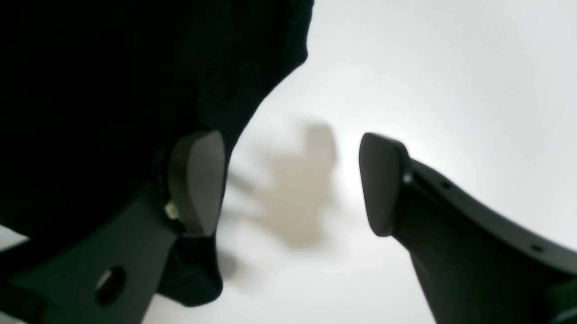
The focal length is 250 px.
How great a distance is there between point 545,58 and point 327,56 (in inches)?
4.49

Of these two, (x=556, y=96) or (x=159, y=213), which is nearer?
(x=159, y=213)

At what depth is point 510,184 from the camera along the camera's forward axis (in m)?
0.136

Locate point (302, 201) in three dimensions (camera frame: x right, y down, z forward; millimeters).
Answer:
(7, 21, 136)

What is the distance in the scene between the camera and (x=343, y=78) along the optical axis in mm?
126

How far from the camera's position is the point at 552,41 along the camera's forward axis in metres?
0.124

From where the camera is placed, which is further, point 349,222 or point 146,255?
point 349,222

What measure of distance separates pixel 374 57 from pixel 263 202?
9.5 cm

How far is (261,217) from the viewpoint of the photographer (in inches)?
5.40

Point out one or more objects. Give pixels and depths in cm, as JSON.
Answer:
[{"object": "t-shirt", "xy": [90, 90], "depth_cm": 10.8}]

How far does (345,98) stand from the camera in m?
0.127

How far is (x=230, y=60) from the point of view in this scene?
0.106m

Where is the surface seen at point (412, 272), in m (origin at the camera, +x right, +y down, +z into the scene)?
(0.072, 0.065, 0.144)

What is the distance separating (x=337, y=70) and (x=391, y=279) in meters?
0.122

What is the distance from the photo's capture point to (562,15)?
0.402 ft

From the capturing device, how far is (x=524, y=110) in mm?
130

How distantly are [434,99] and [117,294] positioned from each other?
0.496 ft
